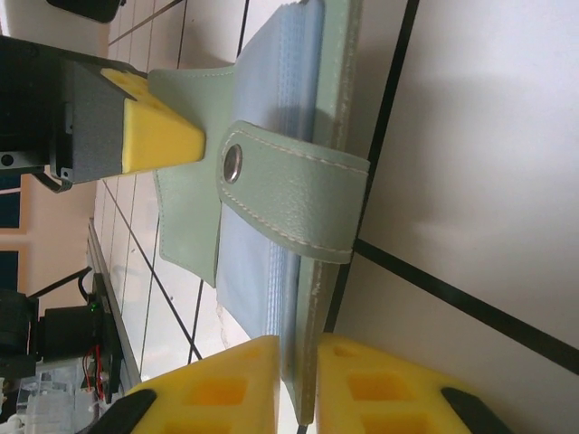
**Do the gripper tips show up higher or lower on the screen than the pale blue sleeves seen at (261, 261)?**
lower

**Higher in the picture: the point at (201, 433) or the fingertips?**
the fingertips

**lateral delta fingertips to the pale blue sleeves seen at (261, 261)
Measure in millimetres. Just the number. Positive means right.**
-10

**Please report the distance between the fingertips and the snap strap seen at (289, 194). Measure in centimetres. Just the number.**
4.5

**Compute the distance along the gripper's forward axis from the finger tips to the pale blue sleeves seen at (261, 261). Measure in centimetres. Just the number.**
2.2

